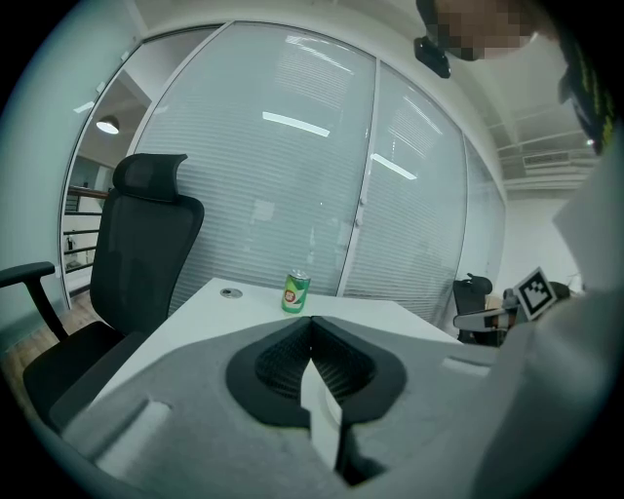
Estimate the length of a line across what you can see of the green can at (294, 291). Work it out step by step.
Actual size ≈ 6.2 cm
Edge pixels: (284, 289), (307, 295)
Apparent size = √((307 - 284)² + (295 - 289)²) = 24 px
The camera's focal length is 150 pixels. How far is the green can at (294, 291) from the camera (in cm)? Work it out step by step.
Depth = focal length × actual size / apparent size = 150 × 6.2 / 24 = 38.8 cm
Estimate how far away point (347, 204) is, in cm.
61.2
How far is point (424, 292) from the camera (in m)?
0.836
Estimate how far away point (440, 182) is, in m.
0.764
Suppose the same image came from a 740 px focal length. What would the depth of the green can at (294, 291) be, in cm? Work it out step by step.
Depth = focal length × actual size / apparent size = 740 × 6.2 / 24 = 191.2 cm
